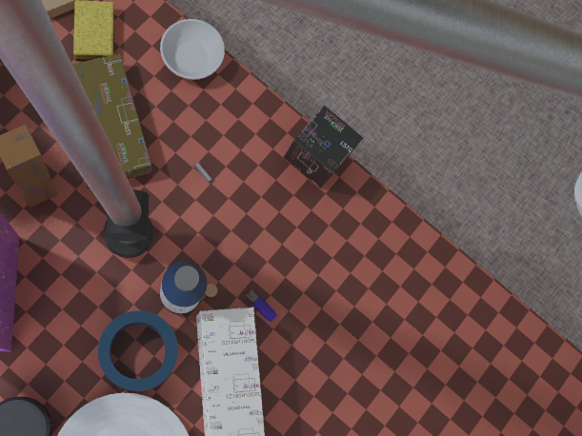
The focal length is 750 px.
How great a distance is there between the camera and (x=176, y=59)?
45.00 inches

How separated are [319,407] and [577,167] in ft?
4.050

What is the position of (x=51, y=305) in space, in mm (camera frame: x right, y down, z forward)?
(-337, 123, 1028)

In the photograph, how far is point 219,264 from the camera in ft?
3.572

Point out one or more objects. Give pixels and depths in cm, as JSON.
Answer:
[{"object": "box", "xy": [25, 165], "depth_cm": 88.6}, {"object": "bowl", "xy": [191, 49], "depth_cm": 115.2}]

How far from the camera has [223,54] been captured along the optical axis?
1.128m

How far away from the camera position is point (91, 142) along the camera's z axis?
2.058 feet

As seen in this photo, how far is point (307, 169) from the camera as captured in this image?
112.2 cm

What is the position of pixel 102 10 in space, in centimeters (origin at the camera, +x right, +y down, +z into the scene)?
(-28.5, -31.4, 111.4)

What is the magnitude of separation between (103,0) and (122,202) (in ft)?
1.539

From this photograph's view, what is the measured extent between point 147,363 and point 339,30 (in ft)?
3.925

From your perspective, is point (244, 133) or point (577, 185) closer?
point (577, 185)

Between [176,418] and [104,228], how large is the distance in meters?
0.281

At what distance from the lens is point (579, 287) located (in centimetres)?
192.5

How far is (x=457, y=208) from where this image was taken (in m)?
1.909

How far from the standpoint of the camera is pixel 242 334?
0.995 meters
